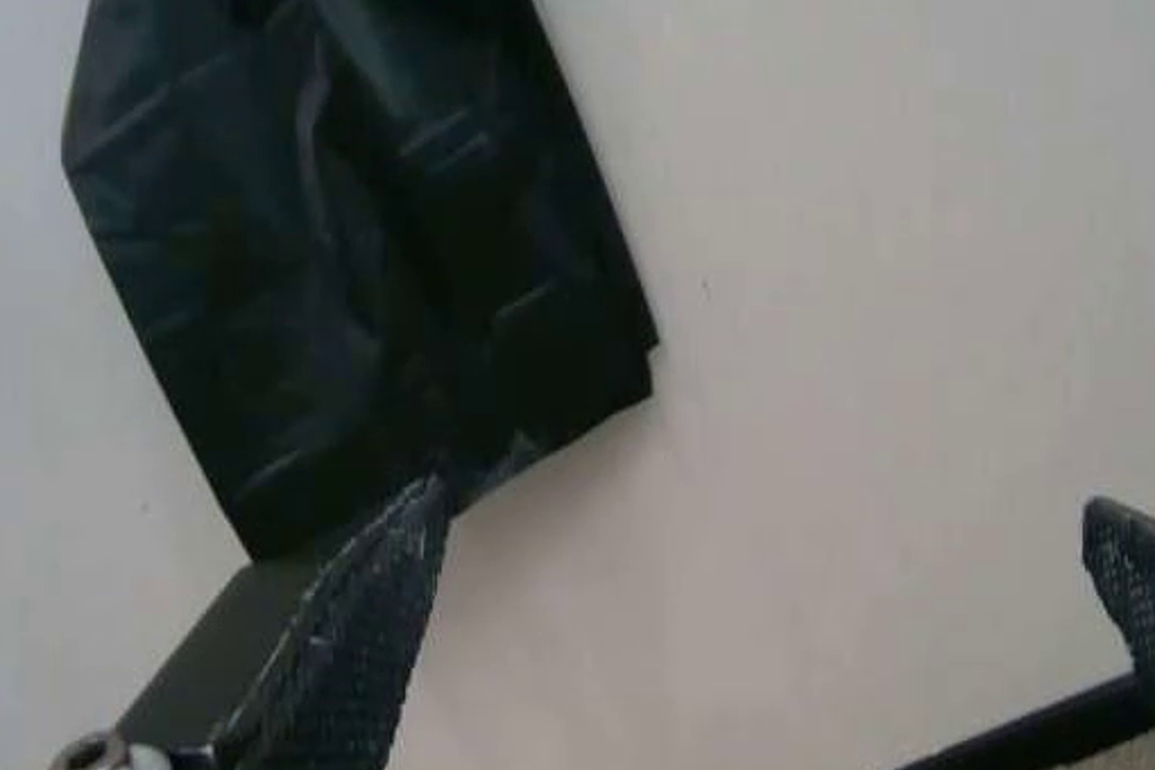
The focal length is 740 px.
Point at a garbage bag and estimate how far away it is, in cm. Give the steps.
Position in the image: (331, 168)
Endpoints: (118, 292), (575, 109)
Apparent span = √((575 − 118)² + (292 − 109)²) = 492 px
Real span ≈ 30.8 cm
Depth = focal length × real span ÷ apparent span = 740 × 30.8 ÷ 492 = 46.3 cm
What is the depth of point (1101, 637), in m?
0.644
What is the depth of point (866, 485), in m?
0.600
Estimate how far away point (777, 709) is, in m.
0.674
